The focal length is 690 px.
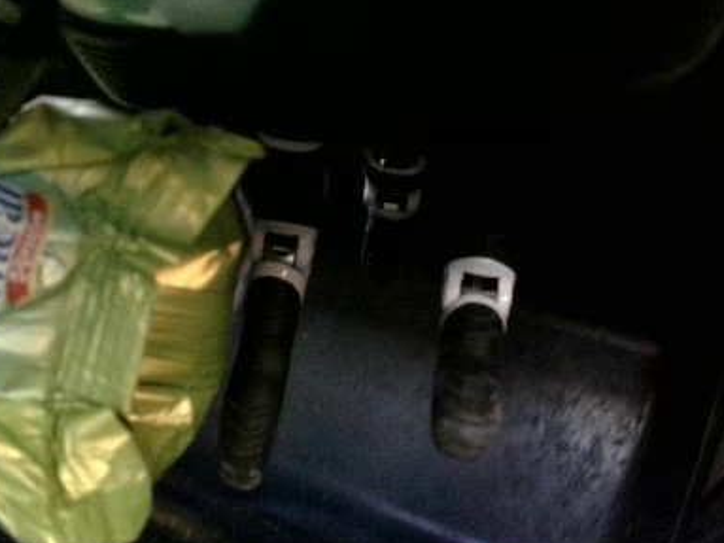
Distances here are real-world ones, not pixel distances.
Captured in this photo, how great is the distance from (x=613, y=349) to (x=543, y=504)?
0.08 m

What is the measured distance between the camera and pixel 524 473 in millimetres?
312

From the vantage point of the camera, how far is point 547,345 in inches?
13.15

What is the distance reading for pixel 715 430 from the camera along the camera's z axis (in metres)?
0.26

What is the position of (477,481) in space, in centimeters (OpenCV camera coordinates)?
(5.5, 10.0, 31.7)

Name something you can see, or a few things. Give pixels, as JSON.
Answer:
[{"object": "biscuit packet", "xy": [53, 335]}]

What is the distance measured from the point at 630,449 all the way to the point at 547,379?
5.3cm

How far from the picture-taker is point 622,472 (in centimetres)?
29.7

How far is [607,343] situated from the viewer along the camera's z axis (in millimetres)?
324

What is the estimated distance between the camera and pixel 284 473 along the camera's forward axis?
350 millimetres

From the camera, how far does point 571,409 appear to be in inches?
12.49

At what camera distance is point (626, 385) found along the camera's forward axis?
1.032ft

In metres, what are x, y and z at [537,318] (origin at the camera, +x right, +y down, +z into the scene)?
(0.088, 0.023, 0.339)
